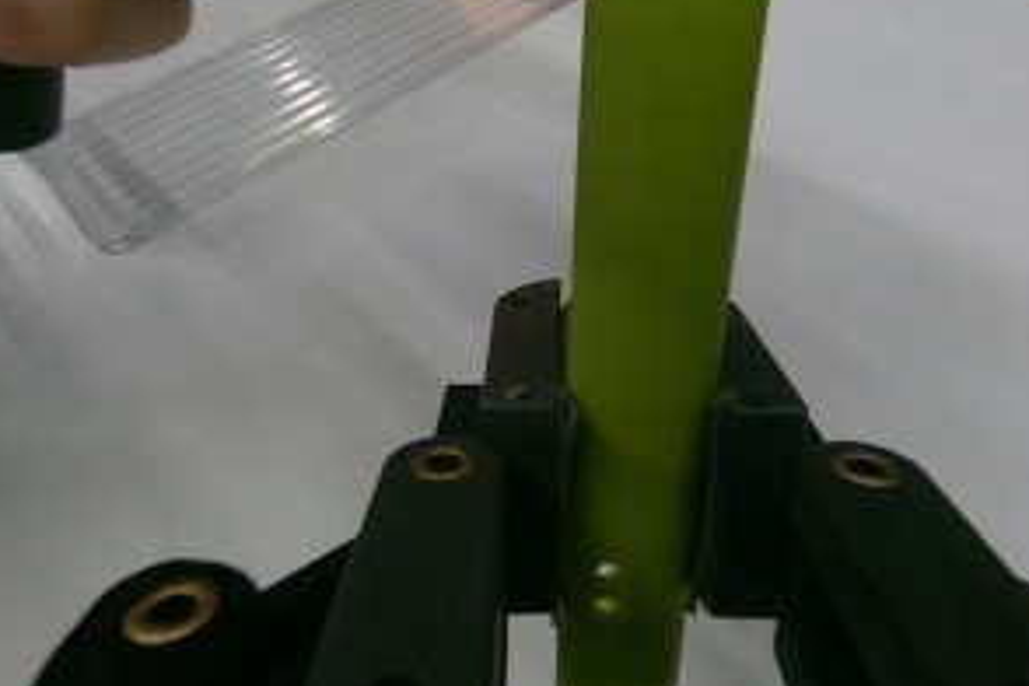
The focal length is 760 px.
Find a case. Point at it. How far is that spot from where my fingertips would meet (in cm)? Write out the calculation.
Where the fingertips would meet: pixel (595, 331), depth ≈ 11.2 cm
Case: pixel (670, 131), depth ≈ 6.8 cm
Ahead = object depth - fingertip depth = 6.8 - 11.2 = -4.4 cm
Right of the fingertips ≈ 0.3 cm
Down from the fingertips ≈ -2.0 cm
Total distance = √(ahead² + right² + down²) = √((-4.4)² + 0.3² + (-2.0)²) = 4.8 cm
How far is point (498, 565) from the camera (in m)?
0.058
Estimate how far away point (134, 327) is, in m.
0.232
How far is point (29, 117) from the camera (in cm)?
14.8
